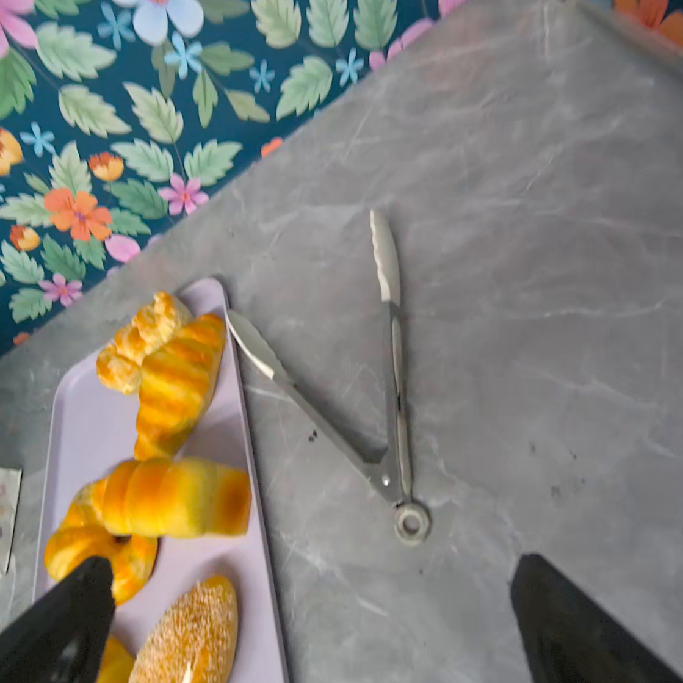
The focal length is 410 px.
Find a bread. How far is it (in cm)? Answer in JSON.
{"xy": [183, 664], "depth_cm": 26.1}
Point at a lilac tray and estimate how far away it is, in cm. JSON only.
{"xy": [94, 412], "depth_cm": 47.9}
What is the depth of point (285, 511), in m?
0.318
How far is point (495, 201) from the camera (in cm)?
32.9
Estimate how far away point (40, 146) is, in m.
0.468
